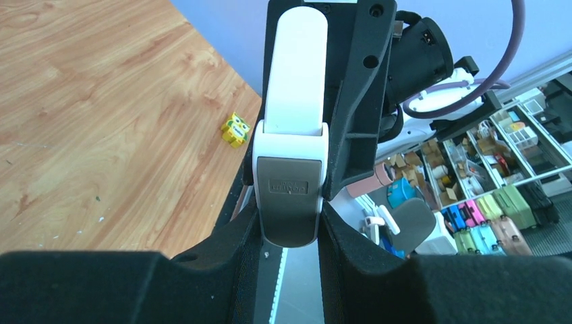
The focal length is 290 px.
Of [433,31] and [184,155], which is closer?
[433,31]

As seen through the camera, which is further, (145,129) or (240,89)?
(240,89)

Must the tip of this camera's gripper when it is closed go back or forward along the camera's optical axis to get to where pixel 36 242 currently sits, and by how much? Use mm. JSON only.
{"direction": "forward", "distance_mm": 135}

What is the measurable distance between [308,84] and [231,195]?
0.43 meters

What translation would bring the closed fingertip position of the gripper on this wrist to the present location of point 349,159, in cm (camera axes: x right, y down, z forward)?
(3.5, -2.2, 2.4)

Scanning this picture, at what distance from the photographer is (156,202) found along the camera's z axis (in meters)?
0.40

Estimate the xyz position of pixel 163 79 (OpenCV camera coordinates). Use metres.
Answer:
(-0.226, -0.151, 0.512)

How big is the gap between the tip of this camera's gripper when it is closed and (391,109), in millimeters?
165

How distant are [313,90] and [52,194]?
1.107 ft

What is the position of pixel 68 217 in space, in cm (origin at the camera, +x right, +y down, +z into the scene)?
(-24.3, 5.7, 31.4)

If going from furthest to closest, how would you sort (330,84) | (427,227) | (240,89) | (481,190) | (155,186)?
(481,190), (427,227), (240,89), (155,186), (330,84)

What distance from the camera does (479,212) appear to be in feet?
12.95

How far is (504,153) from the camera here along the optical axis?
4282 mm

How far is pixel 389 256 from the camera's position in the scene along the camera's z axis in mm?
77

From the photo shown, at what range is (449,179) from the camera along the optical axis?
463.1cm

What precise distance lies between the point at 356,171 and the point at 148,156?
0.35 meters

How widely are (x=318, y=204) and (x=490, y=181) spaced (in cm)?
502.9

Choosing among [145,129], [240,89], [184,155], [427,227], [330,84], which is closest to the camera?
[330,84]

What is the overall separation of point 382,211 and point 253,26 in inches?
27.00

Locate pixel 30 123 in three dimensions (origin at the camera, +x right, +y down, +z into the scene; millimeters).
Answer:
(-294, -46, 324)

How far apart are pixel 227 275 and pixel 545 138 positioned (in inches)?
203.28

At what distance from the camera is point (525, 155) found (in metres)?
4.05

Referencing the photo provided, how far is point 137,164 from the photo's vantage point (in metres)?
0.41

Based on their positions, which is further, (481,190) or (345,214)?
(481,190)

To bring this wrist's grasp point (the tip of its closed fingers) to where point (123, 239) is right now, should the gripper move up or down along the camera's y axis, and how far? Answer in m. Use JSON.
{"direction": "down", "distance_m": 0.072}

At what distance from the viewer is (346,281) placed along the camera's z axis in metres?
0.07

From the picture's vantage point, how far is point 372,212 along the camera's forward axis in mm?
985
